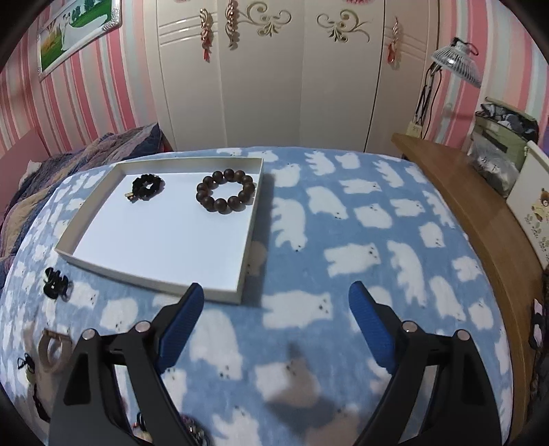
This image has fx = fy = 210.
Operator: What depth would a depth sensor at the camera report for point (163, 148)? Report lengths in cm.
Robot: 102.9 cm.
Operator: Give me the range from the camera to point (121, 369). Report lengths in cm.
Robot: 14.3 cm.
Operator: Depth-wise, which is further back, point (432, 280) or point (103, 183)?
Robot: Point (103, 183).
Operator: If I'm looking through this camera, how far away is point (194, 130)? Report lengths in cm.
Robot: 103.2 cm.
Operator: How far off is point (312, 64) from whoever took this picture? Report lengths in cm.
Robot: 79.1 cm.
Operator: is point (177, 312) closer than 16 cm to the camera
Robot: Yes.
